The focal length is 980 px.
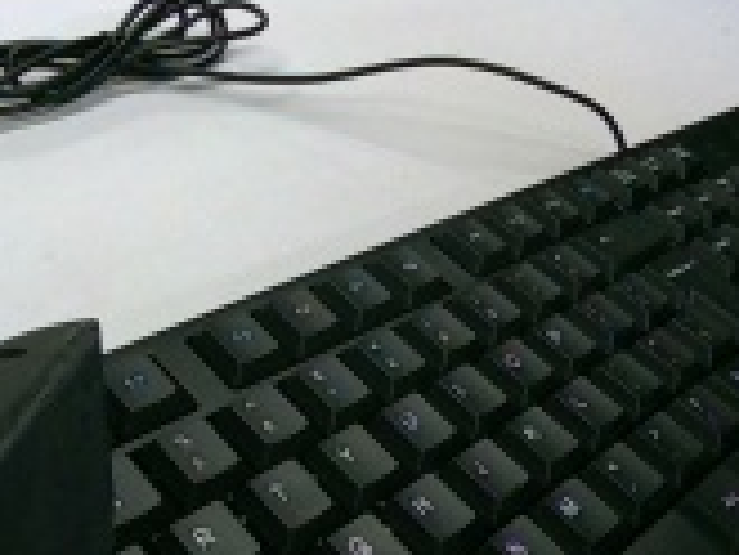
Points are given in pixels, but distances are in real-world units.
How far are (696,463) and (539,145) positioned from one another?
7.09 inches

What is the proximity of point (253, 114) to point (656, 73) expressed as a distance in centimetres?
21.6

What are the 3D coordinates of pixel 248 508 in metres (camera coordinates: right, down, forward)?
(-0.024, 0.046, 0.191)

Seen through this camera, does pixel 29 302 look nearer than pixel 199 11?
Yes

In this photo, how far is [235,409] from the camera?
20.6 cm

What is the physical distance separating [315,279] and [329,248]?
51 mm

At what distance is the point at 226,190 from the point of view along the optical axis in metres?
0.311

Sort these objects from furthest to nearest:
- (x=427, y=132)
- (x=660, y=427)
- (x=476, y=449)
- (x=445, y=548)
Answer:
1. (x=427, y=132)
2. (x=660, y=427)
3. (x=476, y=449)
4. (x=445, y=548)

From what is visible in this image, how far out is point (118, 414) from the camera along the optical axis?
0.658ft

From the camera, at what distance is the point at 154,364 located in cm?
21.0

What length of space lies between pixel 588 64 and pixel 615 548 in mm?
297

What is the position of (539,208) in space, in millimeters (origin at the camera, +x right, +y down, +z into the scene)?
(53, -21, 302)

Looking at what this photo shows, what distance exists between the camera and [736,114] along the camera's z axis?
1.328 ft

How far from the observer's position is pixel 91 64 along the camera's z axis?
33.1 cm

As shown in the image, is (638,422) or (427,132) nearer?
(638,422)

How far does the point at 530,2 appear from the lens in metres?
0.506

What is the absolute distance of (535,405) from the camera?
236 mm

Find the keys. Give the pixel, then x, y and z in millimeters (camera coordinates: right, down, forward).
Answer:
(494, 355), at (31, 20, 241)
